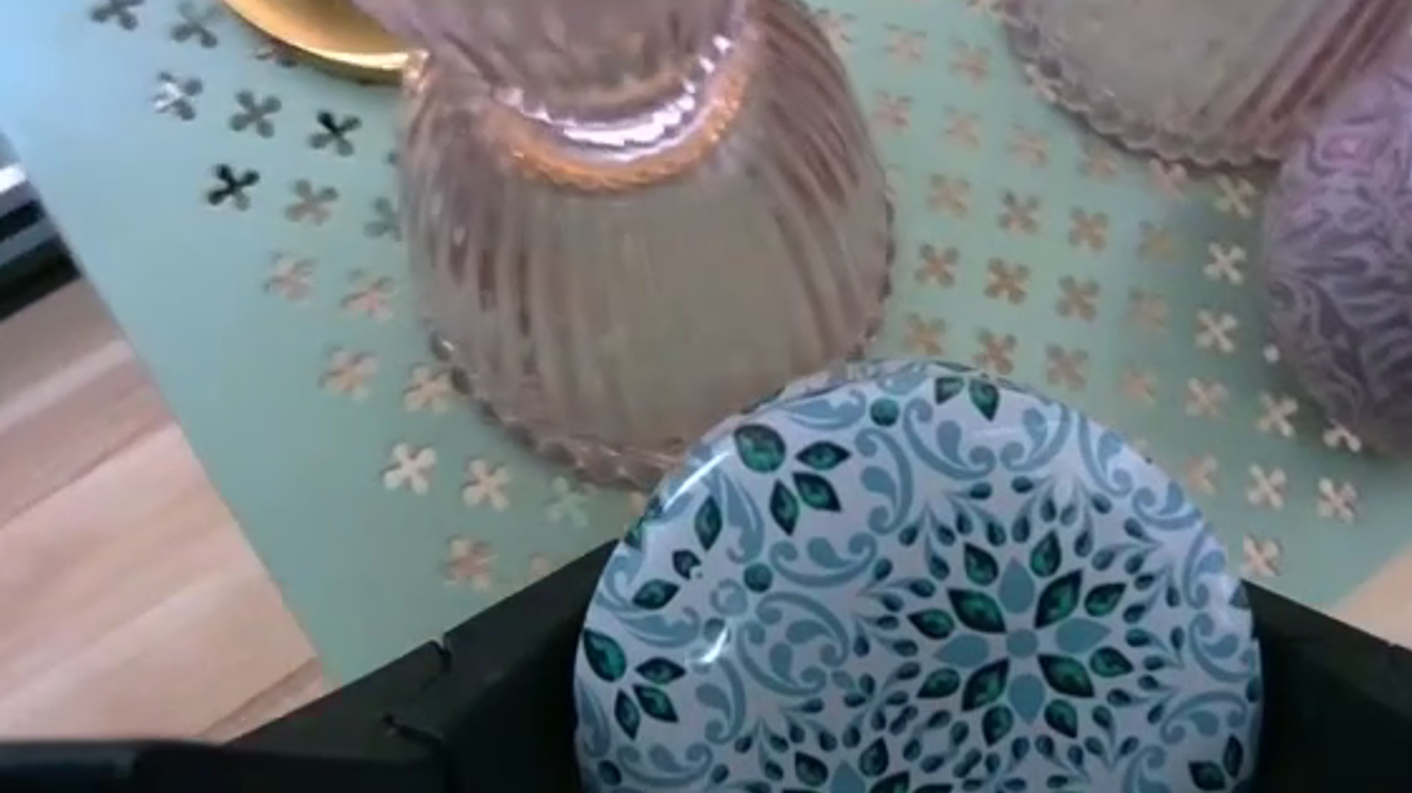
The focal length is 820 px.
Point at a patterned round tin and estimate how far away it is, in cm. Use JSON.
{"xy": [919, 633], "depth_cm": 7.3}
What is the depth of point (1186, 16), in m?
0.114
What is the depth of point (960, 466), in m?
0.071
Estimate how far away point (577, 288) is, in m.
0.090
